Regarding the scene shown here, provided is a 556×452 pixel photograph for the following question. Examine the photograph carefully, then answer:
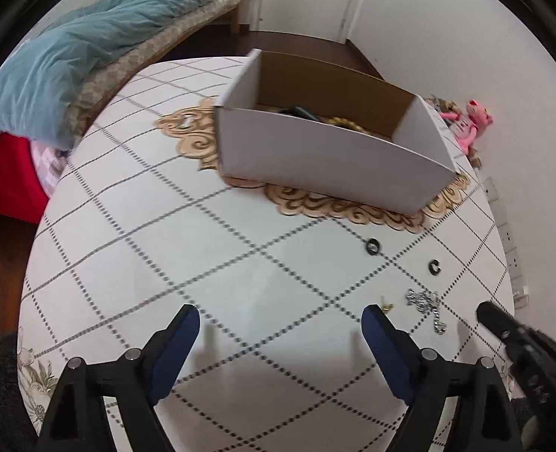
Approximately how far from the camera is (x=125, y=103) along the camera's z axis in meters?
0.229

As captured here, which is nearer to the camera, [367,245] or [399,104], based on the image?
[367,245]

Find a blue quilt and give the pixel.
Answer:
[53, 64]

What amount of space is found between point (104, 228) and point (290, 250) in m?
0.153

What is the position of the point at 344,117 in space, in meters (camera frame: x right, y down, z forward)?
(0.075, -0.126, 0.235)

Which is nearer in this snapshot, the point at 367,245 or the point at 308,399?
the point at 308,399

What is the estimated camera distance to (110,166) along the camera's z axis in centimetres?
17.8

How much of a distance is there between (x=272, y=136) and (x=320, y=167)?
4.2cm

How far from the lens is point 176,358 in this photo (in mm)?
78

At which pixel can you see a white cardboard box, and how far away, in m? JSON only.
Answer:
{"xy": [315, 161], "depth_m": 0.155}

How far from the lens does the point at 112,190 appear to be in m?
0.167

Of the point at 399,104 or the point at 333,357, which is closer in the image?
the point at 333,357

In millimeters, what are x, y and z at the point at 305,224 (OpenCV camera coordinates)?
(21, -1, 174)

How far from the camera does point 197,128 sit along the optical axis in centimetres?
21.1

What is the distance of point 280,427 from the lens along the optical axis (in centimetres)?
10.4

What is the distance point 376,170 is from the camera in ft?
0.497

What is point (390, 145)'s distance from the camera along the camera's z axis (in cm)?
12.8

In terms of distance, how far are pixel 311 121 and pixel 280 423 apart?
189 mm

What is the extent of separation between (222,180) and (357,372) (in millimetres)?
178

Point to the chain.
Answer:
(427, 307)
